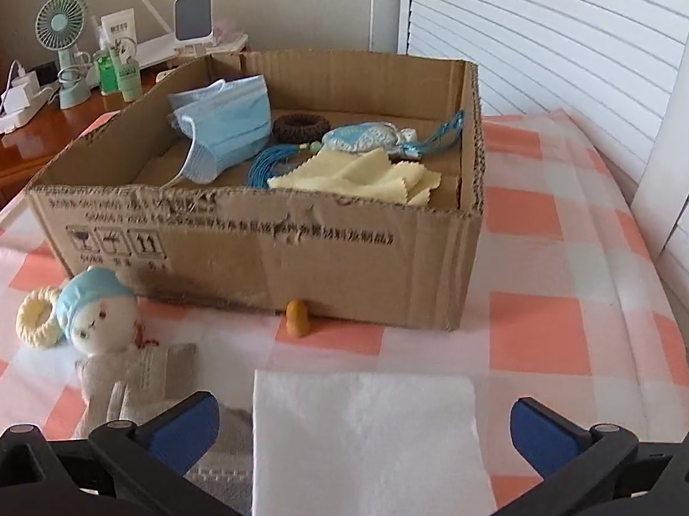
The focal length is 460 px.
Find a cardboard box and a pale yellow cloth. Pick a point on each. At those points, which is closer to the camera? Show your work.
Cardboard box: at (224, 242), depth ≈ 20.7 cm
Pale yellow cloth: at (369, 173), depth ≈ 29.7 cm
Comparison: 20.7 < 29.7
Closer to the camera: cardboard box
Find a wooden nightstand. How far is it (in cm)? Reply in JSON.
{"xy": [24, 151], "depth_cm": 52.7}
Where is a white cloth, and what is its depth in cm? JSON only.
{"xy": [342, 446], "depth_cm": 18.1}
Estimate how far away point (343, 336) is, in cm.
23.5
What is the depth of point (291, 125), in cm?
35.4
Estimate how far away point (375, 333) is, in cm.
23.6
